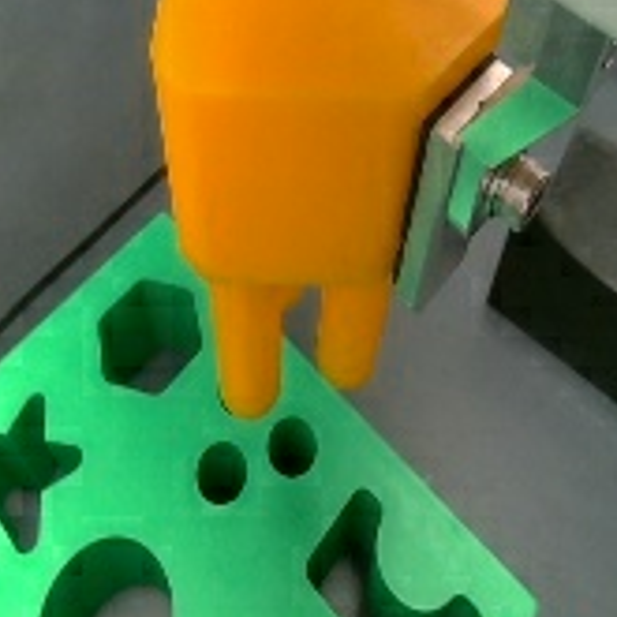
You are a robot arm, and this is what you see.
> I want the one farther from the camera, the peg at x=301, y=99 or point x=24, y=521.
point x=24, y=521
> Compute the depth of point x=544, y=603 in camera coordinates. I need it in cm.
28.1
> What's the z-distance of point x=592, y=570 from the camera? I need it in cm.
28.8
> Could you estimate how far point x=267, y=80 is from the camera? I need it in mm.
100
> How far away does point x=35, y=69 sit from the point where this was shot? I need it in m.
0.346
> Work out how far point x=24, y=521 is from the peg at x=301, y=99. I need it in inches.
10.1
